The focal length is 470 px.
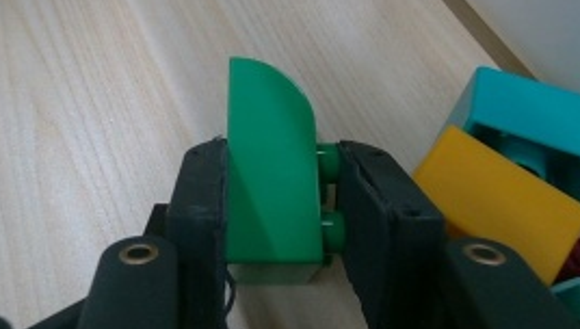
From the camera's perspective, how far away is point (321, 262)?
90 mm

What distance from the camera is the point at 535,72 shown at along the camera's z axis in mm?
134

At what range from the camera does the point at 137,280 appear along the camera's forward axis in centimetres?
6.2

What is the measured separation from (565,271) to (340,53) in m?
0.08

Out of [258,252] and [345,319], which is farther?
[345,319]

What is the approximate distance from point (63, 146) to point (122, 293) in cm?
9.0

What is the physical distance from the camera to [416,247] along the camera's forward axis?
74mm

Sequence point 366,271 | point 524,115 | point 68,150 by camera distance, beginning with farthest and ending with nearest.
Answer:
1. point 68,150
2. point 524,115
3. point 366,271

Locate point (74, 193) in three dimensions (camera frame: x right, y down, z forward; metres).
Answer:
(-0.061, 0.008, 0.128)

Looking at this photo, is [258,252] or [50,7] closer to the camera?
[258,252]

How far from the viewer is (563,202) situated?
3.93 inches

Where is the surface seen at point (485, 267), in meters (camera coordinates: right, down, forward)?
(0.027, 0.014, 0.068)

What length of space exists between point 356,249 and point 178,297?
38 mm

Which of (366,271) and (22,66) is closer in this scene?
(366,271)

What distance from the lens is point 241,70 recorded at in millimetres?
111

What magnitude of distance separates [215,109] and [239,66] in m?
0.03

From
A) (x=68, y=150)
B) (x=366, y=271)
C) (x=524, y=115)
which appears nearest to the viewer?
(x=366, y=271)

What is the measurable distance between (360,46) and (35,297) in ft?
0.39

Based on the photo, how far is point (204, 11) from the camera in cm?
15.3

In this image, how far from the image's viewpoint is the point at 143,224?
126mm

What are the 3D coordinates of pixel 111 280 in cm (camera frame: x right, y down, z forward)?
(-2.4, 1.6, 6.2)

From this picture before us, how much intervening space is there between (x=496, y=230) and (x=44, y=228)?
0.11 metres

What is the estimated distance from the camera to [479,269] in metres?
0.07
